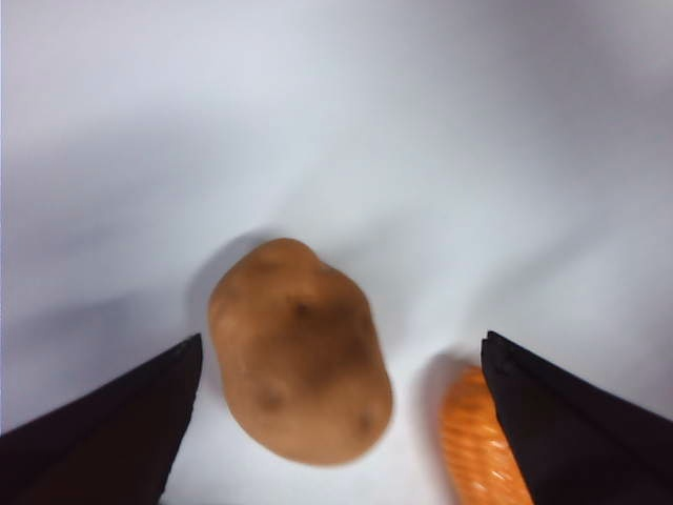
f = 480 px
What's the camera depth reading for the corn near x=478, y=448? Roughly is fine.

about 19 centimetres

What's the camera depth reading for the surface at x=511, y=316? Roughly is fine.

about 26 centimetres

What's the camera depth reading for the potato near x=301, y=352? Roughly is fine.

about 17 centimetres

